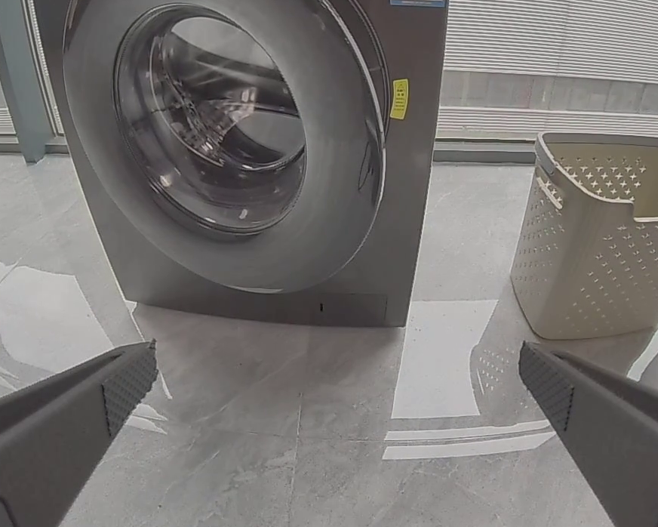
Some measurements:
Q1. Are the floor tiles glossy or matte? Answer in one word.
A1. Glossy

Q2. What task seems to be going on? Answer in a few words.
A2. Probably doing laundry

Q3. Give an estimate of the distance between the basket at x=623, y=235 and the machine at x=237, y=99. (Unit: centimetres) Number only.
A3. 64.5

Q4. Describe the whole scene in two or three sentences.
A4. A dark grey front-loading washing machine stands on a shiny grey tiled floor, with a beige plastic basket to its right. Windows run along the background, and light reflects off the floor. Two dark gripper jaws reach in from the lower left and lower right.

Q5. From the viewpoint of this shot, is the machine at x=237, y=99 under 100 centimeters away?
A5. Yes.

